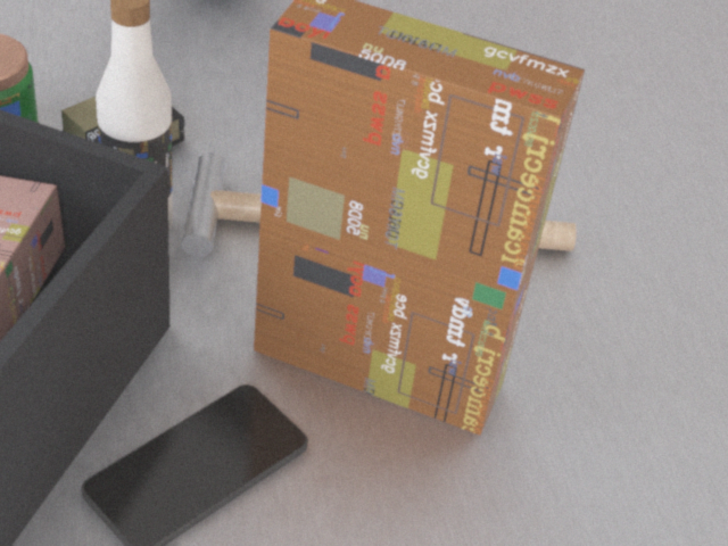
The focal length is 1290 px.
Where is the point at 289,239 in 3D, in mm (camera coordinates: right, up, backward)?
(-54, 24, -942)

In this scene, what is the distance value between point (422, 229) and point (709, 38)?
0.679 meters

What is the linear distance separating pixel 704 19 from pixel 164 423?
2.676ft

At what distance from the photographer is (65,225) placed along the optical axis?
100.0 cm

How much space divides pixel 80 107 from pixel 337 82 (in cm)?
44.0

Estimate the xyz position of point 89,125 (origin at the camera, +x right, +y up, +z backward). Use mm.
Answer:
(-252, 135, -1177)

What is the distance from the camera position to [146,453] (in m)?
0.949

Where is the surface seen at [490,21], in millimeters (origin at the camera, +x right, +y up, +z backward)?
(138, 275, -1414)

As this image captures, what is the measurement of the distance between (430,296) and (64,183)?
11.39 inches

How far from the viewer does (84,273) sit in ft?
2.810

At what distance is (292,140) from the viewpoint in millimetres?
879

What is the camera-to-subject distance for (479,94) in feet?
2.612

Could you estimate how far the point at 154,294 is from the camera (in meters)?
0.992

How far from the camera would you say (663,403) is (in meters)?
1.044

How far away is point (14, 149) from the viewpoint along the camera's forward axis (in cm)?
96.5

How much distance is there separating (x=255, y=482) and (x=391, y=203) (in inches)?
9.17

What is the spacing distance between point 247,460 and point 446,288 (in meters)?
0.197

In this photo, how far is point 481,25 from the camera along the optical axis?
4.612ft
